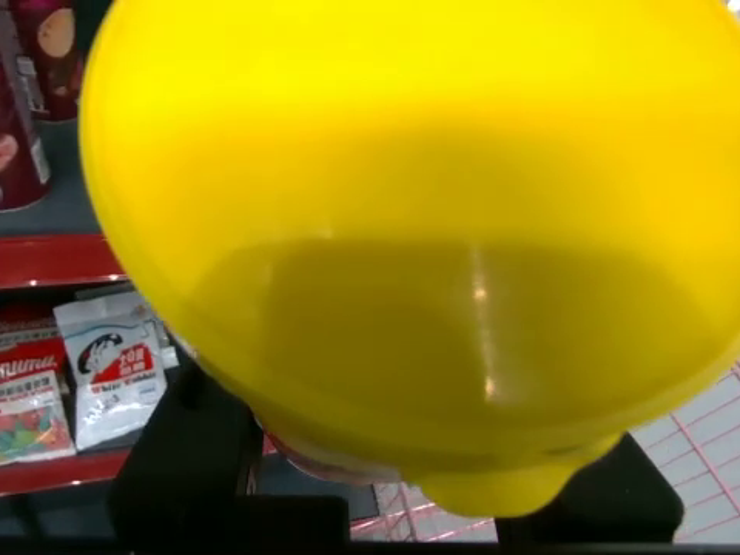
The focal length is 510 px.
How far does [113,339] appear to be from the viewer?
719mm

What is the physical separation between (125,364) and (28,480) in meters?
0.19

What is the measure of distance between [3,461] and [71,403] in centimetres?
10.5

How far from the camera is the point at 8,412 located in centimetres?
64.0

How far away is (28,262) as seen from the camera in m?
0.37

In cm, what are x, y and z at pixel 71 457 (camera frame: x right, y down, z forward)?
(-40.7, 24.6, 65.1)

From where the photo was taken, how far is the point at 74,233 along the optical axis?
37.7 cm

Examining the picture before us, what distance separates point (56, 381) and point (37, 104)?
40.4 cm

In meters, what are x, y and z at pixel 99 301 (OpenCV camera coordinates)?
(-0.421, 0.038, 0.748)

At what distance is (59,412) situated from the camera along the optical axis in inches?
25.91

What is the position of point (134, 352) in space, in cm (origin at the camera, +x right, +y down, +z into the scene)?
(-34.9, 11.2, 71.8)

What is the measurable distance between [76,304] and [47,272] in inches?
15.84

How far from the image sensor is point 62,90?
0.45 meters

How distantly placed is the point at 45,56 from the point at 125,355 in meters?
0.43

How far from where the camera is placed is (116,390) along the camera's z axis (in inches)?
27.08

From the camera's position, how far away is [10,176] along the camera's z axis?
35.6 centimetres

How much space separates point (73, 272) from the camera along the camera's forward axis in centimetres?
38.7
